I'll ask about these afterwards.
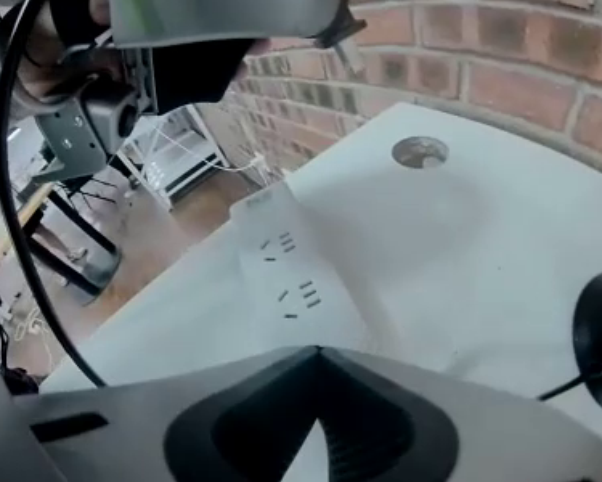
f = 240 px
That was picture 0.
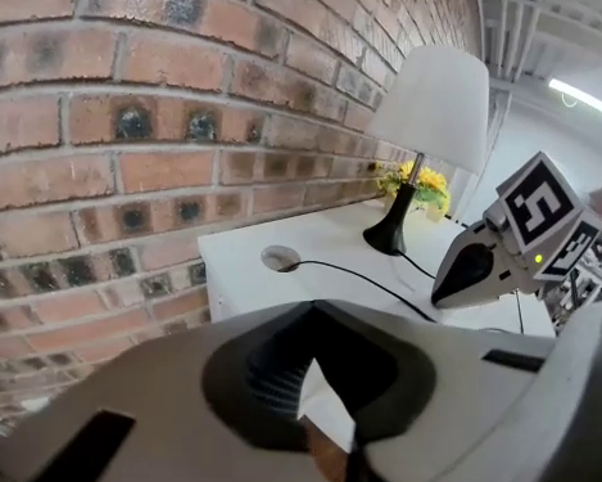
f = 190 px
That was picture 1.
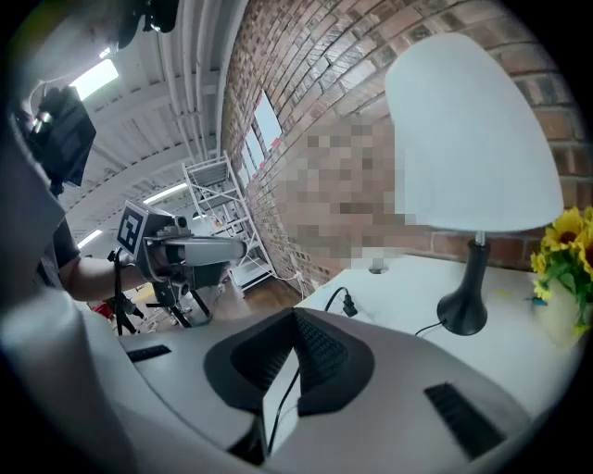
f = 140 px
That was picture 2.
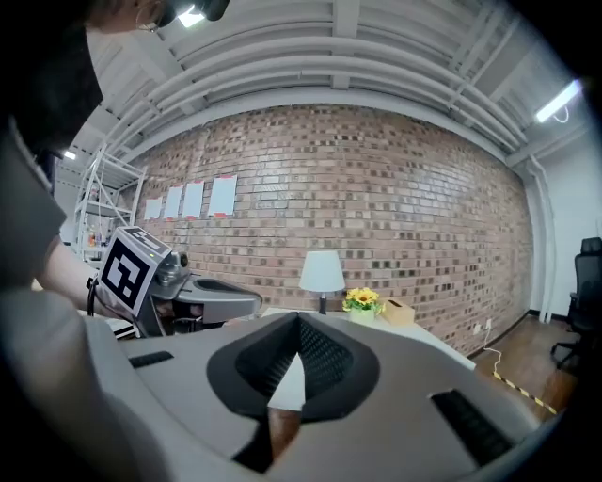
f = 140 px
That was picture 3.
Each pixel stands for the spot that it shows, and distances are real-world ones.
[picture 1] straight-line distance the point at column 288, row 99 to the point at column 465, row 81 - 25.5cm.
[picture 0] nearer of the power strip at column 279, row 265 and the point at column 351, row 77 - The power strip at column 279, row 265.
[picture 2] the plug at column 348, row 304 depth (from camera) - 22.1cm.
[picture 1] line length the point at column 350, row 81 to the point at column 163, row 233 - 40.4cm.
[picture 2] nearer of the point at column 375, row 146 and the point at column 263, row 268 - The point at column 375, row 146.
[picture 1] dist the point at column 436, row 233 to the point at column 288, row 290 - 48.3cm.
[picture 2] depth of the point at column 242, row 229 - 308.1cm.
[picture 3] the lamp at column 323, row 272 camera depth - 57.2cm.
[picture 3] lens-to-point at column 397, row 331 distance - 48.5cm.
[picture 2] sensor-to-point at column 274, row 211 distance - 108.0cm.
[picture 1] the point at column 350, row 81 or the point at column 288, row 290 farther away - The point at column 350, row 81.
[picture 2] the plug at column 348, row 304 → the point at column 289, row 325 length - 16.7cm.
